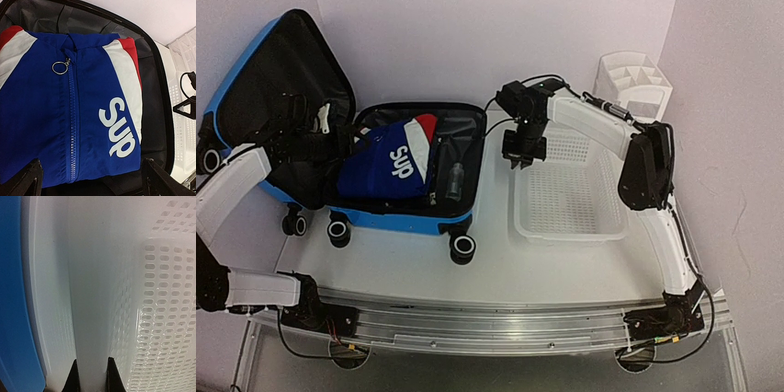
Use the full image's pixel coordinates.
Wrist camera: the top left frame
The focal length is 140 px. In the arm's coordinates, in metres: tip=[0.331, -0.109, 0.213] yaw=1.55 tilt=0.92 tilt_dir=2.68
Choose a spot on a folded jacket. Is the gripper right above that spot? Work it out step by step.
Folded jacket: pixel (68, 114)
Spot straight below the gripper: (62, 158)
Error right in the picture ~ 0.002 m
Error up in the picture ~ 0.052 m
Picture right, in the arm's axes = (cos(yaw), sin(yaw)) = (cos(1.55), sin(1.55)) = (0.021, 1.000)
Picture up, in the arm's axes = (-sin(yaw), cos(yaw)) = (-1.000, 0.021)
Move = error right * picture right + error up * picture up = 0.002 * (0.021, 1.000) + 0.052 * (-1.000, 0.021) = (-0.052, 0.003) m
Target = tip + move = (0.331, -0.109) + (-0.052, 0.003) = (0.279, -0.106) m
Distance to move = sqrt((-0.052)**2 + 0.003**2) = 0.052 m
Lined up (within 0.02 m)? 0.052 >= 0.02, so no
